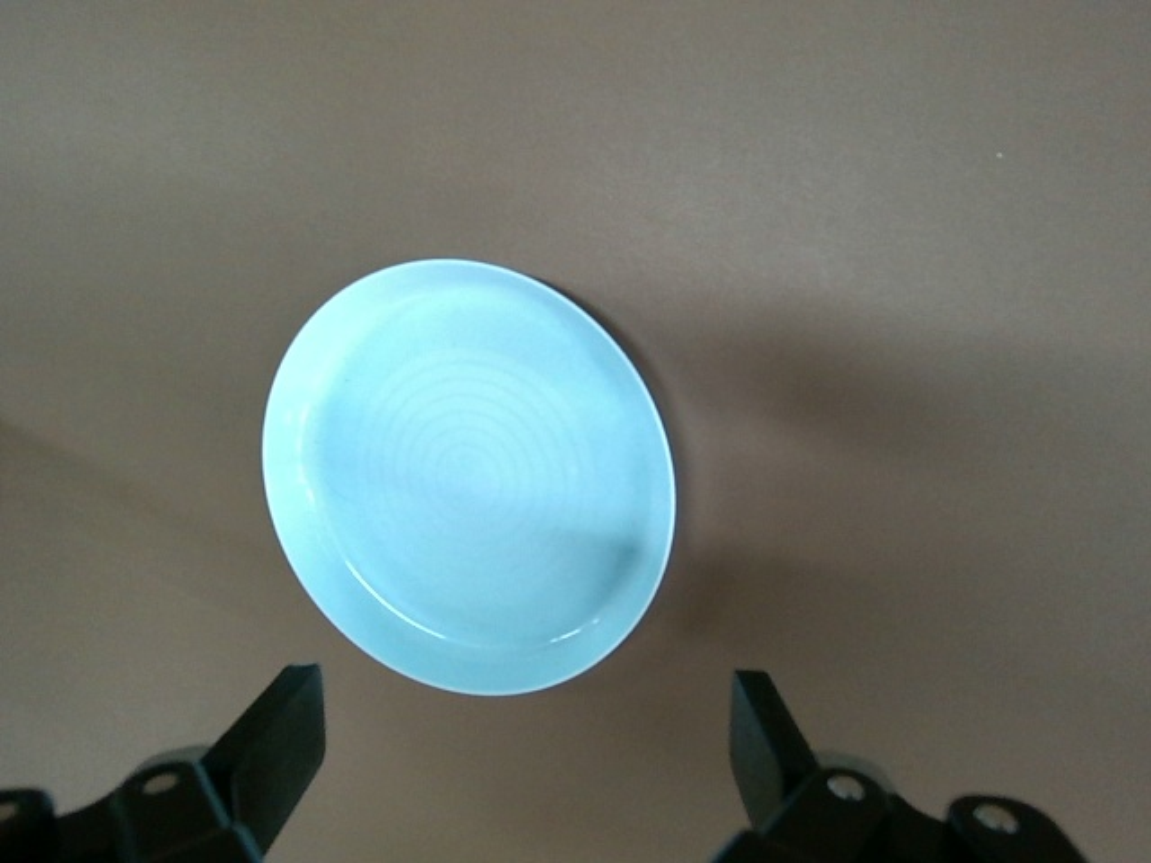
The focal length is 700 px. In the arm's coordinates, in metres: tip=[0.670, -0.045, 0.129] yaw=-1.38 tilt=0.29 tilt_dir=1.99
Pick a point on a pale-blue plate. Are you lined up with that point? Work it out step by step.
Pale-blue plate: pixel (468, 479)
Going straight down, the gripper lands at: (635, 530)
Offset right in the picture ≈ -0.074 m
Offset up in the picture ≈ 0.016 m
Picture right, in the arm's axes = (cos(yaw), sin(yaw)) = (cos(-1.38), sin(-1.38)) = (0.190, -0.982)
Picture up, in the arm's axes = (-sin(yaw), cos(yaw)) = (0.982, 0.190)
Move = offset right × picture right + offset up × picture up = -0.074 × (0.190, -0.982) + 0.016 × (0.982, 0.190) = (0.002, 0.076) m
Target = tip + move = (0.670, -0.045) + (0.002, 0.076) = (0.672, 0.031) m
Distance to move = √(0.002² + 0.076²) = 0.076 m
Lined up (within 0.02 m)? 0.076 ≥ 0.02, so no
